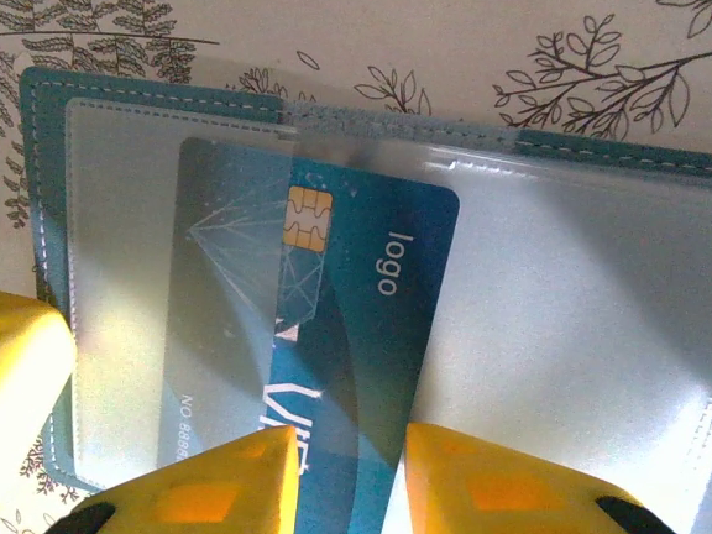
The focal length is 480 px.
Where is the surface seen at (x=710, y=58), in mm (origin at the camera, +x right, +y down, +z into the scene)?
(55, -32, 75)

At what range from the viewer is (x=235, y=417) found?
10.8 centimetres

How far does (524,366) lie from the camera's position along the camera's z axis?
3.49 inches

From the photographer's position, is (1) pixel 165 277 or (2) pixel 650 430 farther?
(1) pixel 165 277

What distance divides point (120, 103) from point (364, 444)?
3.57 inches

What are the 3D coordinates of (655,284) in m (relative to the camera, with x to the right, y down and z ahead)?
(0.050, 0.003, 0.081)

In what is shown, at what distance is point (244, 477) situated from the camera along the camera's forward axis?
7.1 centimetres

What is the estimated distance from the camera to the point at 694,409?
0.274 ft

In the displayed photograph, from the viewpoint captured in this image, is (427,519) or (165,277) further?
(165,277)

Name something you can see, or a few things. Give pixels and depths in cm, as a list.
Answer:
- credit card [368,277]: 9.2 cm
- card holder [52,130]: 11.1 cm

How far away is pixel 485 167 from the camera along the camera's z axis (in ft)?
0.276

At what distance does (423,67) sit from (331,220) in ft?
0.107

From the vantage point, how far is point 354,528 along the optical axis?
10.5 cm

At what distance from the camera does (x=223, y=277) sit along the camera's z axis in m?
0.102

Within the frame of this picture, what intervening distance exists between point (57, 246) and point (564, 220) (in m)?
0.115

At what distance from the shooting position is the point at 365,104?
9.3 cm

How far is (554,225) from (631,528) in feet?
0.150
